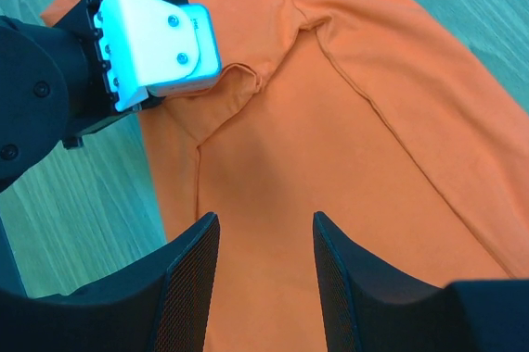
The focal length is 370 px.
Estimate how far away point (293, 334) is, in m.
0.30
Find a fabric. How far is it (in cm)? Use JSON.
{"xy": [348, 110], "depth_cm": 32.3}
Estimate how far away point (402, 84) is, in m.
0.32
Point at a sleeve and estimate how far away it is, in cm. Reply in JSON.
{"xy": [474, 143], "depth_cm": 30.0}
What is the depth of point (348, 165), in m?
0.32
